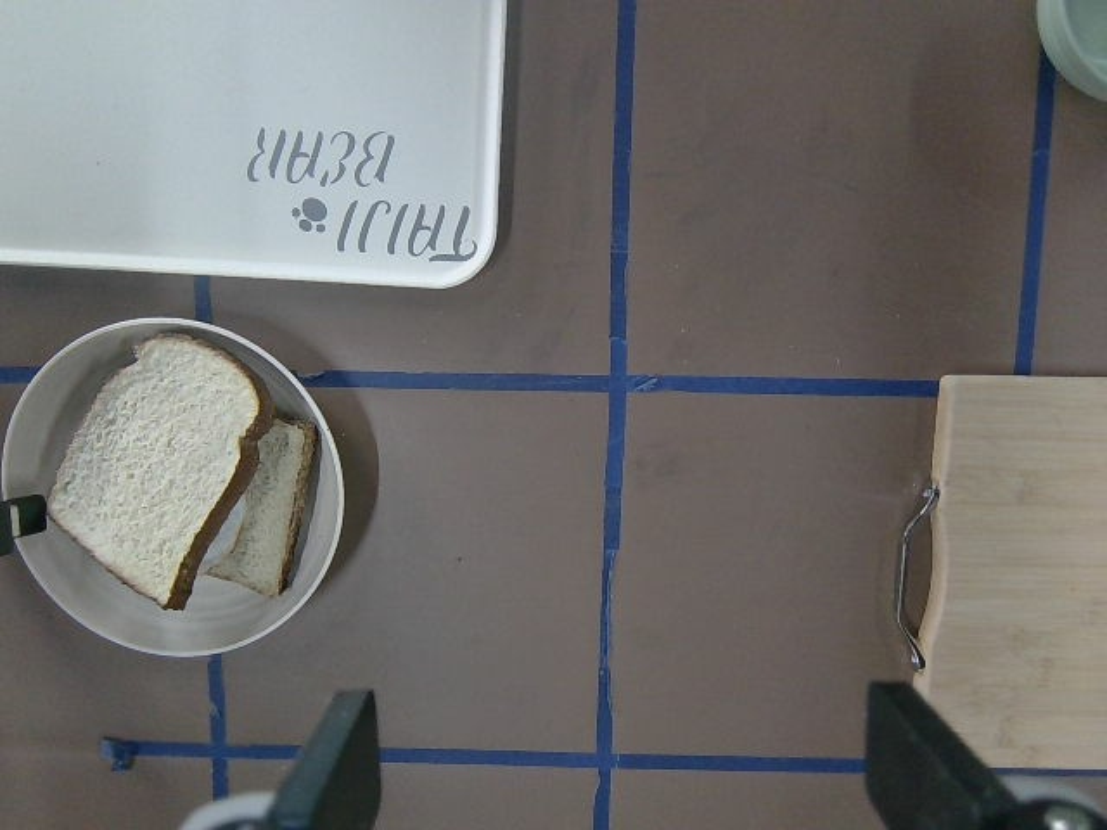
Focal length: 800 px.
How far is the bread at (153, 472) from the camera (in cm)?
43.6
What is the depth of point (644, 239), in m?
0.463
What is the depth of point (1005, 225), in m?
0.458
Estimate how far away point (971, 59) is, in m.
0.447
